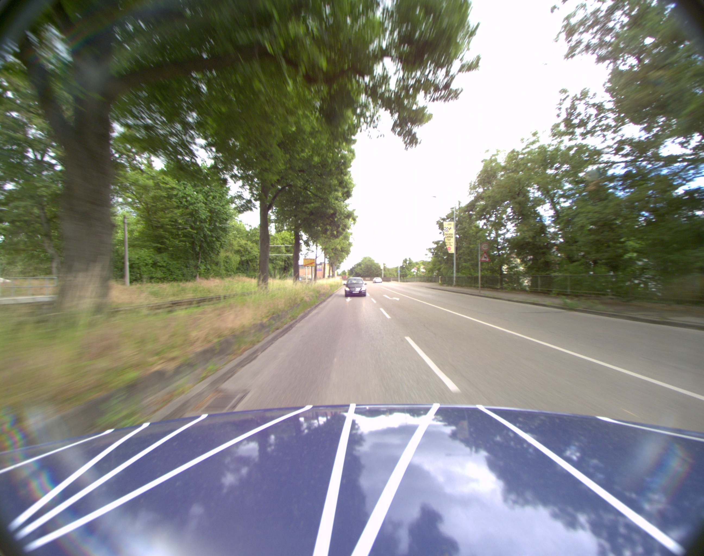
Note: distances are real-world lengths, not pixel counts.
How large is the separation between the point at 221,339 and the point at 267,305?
3206mm

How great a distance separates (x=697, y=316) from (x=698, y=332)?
2.74 m

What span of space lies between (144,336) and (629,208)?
1354cm

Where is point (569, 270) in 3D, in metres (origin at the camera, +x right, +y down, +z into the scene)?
(12.67, -0.59, 14.50)

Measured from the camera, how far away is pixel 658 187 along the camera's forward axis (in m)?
7.45

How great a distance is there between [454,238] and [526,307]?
59.8ft

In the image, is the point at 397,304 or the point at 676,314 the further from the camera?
the point at 397,304

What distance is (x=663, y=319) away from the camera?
291 inches

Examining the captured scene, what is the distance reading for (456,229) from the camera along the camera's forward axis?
102 feet

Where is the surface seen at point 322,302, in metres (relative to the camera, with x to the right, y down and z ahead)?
(-1.91, 1.37, 15.50)

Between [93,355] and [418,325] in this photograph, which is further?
[418,325]

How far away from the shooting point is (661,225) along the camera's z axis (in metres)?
9.82

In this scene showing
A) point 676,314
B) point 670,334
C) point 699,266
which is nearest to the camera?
point 670,334

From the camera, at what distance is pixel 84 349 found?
9.96 feet

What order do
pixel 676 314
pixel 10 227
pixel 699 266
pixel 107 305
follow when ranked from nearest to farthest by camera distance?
pixel 107 305 → pixel 676 314 → pixel 699 266 → pixel 10 227

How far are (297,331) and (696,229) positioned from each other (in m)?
14.1

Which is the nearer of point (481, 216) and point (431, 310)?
point (431, 310)

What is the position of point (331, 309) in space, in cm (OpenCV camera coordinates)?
(-116, 154, 1319)

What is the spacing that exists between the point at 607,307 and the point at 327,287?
17.5 m

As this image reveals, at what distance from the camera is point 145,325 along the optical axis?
13.0ft

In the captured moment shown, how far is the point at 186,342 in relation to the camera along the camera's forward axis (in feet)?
14.4

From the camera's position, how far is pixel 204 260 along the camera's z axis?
1145 inches

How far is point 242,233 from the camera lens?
5877 cm
